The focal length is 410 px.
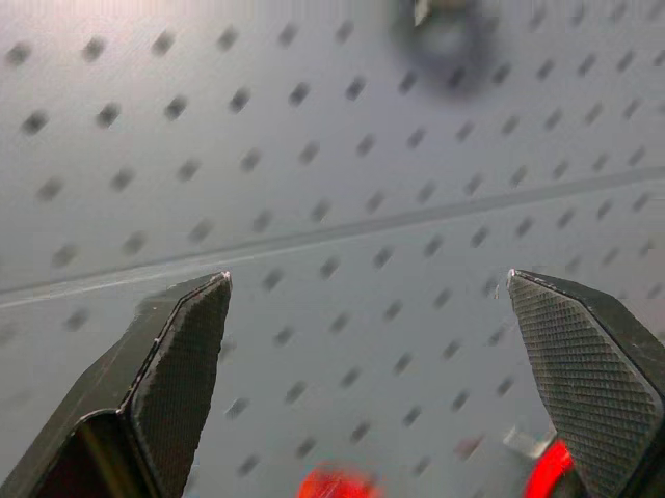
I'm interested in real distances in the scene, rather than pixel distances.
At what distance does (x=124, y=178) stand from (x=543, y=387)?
16.9cm

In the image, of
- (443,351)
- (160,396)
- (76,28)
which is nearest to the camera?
(160,396)

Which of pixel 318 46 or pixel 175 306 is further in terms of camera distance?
pixel 318 46

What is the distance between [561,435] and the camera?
8.2 cm

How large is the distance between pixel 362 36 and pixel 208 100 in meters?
0.08

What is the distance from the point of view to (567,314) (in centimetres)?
8.0

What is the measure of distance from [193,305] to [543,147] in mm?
204

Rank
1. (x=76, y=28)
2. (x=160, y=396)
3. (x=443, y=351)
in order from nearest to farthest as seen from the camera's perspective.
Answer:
(x=160, y=396) → (x=76, y=28) → (x=443, y=351)

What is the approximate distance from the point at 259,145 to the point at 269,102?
0.02m

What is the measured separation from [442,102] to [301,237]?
9.6 centimetres

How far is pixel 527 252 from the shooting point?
0.21 metres

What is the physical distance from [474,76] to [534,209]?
7.6cm

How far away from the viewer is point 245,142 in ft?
0.60

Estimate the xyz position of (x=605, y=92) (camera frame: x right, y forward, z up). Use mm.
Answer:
(150, 220, 86)

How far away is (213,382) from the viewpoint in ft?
0.30

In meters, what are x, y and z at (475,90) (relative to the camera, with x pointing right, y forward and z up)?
(0.073, 0.203, 0.080)

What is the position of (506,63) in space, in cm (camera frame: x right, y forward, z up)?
(8.9, 20.5, 9.5)

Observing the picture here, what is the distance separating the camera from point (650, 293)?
23.4cm

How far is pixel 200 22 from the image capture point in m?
0.17

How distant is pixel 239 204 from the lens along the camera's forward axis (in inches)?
7.22

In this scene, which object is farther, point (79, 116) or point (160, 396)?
point (79, 116)

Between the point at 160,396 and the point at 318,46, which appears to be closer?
the point at 160,396

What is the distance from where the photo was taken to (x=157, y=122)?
17.4cm
